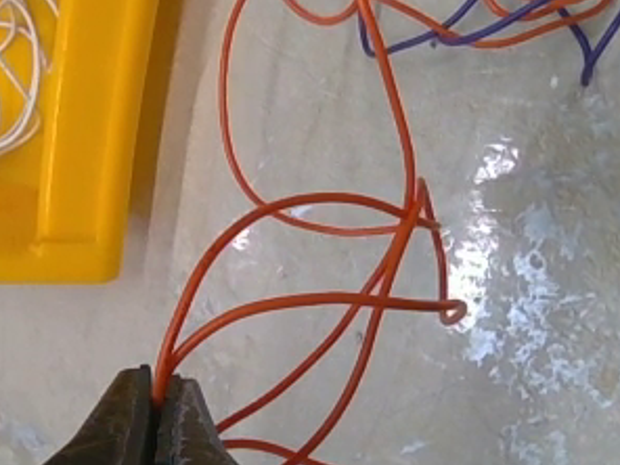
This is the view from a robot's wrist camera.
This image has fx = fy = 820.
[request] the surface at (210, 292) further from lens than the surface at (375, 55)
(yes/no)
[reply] yes
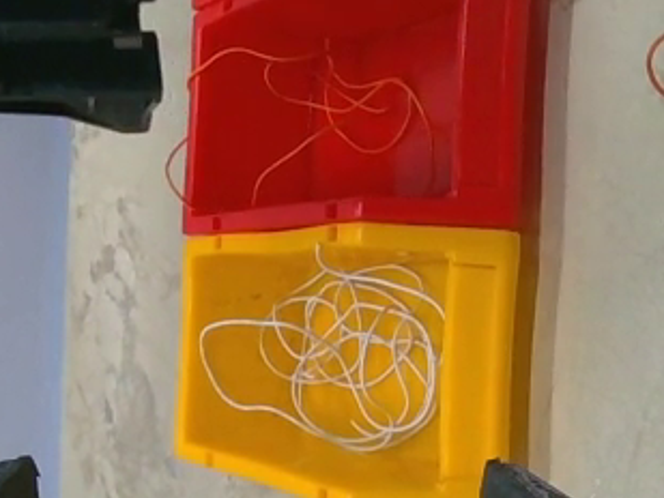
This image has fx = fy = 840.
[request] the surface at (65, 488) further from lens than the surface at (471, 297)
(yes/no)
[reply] yes
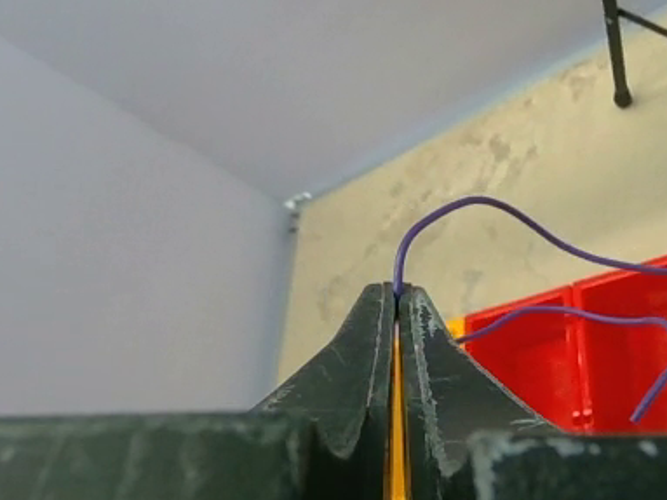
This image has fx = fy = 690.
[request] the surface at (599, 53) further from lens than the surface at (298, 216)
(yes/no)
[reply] no
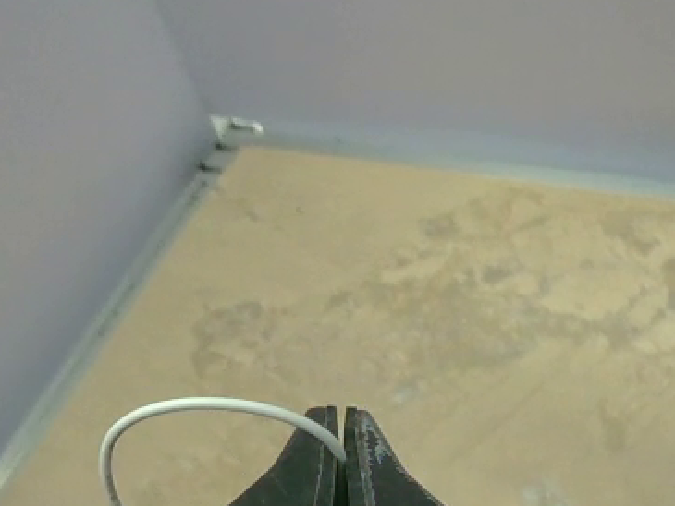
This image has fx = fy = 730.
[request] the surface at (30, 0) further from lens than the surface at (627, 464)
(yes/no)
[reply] yes
